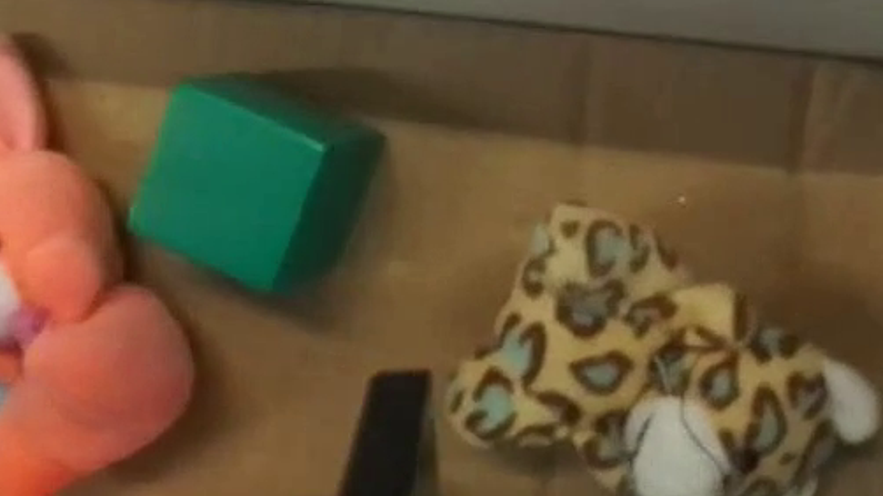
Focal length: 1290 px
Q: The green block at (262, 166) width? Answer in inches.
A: To grasp the green block at (262, 166), the gripper must open about 1.5 in.
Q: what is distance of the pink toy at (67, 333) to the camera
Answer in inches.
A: From where the picture was taken, the pink toy at (67, 333) is about 9.6 in away.
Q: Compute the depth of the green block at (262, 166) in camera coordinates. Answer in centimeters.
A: In camera coordinates, the green block at (262, 166) has a depth of 23.1 cm.
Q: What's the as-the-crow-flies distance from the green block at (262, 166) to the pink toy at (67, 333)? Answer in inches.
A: The estimated distance from the pink toy at (67, 333) to the green block at (262, 166) is 2.0 in.
